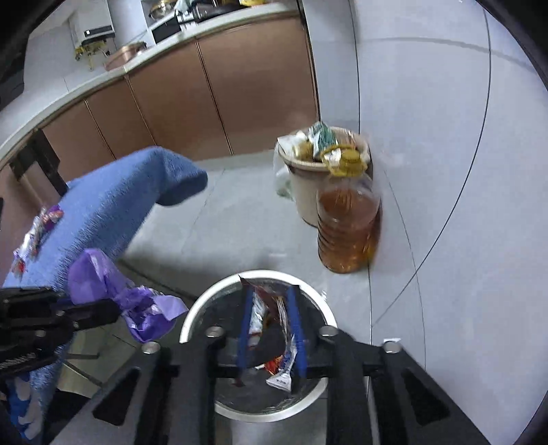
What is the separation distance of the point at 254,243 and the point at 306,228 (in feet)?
0.626

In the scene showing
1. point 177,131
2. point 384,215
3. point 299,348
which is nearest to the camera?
point 299,348

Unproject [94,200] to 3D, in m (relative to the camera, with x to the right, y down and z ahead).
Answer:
(-0.290, -0.061, 0.251)

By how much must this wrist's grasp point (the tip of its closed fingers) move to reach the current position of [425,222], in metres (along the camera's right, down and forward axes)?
(0.207, -0.058, 0.098)

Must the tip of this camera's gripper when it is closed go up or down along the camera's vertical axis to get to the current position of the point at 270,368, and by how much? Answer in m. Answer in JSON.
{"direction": "down", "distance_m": 0.236}

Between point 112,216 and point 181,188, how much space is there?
0.555 feet

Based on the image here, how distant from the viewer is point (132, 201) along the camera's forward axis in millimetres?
277

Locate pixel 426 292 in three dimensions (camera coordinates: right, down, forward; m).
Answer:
(0.203, 0.072, 0.214)

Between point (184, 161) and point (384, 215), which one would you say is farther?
point (384, 215)

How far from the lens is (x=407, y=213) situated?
0.963ft

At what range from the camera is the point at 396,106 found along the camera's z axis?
0.269 metres

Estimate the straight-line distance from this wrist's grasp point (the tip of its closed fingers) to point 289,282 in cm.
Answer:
20.5

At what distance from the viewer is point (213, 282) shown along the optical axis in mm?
673

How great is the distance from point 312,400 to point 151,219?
1057mm

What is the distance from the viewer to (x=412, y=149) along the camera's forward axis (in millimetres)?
244

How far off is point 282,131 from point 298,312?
3.097 ft

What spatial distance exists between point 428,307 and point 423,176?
17.3 cm

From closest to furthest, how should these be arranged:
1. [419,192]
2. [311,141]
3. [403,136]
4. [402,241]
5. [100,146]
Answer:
1. [419,192]
2. [403,136]
3. [402,241]
4. [311,141]
5. [100,146]

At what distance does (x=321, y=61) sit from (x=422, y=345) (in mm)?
750

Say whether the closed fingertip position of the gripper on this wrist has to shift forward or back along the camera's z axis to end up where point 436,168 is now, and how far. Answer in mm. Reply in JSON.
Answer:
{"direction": "forward", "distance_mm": 53}

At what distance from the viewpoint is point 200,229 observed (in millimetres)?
843

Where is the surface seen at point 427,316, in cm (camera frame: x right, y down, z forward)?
(19.9, 10.0, 19.9)

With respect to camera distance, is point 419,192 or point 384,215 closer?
point 419,192

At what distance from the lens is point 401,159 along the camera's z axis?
11.79 inches

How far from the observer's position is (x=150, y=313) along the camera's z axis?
148 mm

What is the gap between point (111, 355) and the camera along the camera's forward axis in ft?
1.717

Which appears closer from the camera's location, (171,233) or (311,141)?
(311,141)
